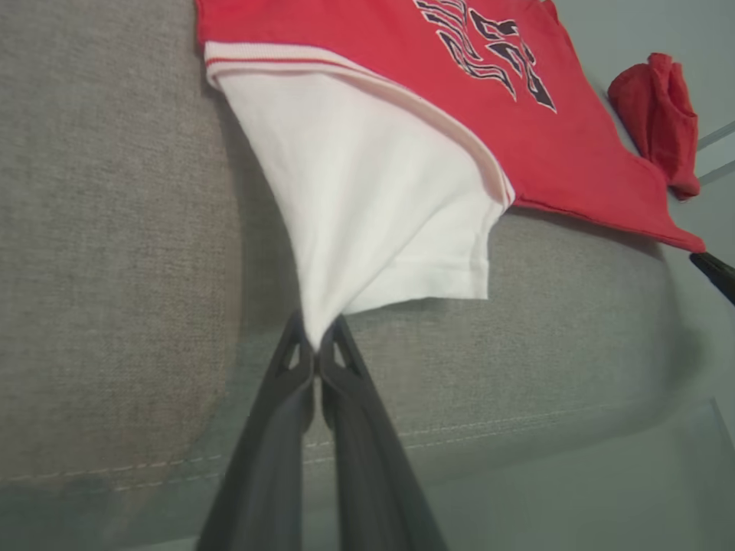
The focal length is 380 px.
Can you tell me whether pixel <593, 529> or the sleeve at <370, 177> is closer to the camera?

sleeve at <370, 177>

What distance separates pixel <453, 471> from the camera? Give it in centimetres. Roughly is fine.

17

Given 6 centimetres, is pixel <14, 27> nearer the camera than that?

No.

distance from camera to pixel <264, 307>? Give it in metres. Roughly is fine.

0.13

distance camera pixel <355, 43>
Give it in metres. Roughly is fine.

0.18

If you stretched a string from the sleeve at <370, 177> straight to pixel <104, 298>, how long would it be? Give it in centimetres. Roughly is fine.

9

